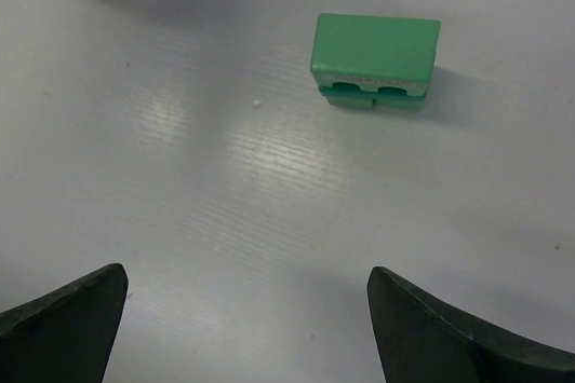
Camera-to-notched green block at [365, 56] range? Don't use digits.

two hundred eight millimetres

Let's figure out how wide the notched green block at [365, 56] is. Don't use digits.

fifty-eight millimetres

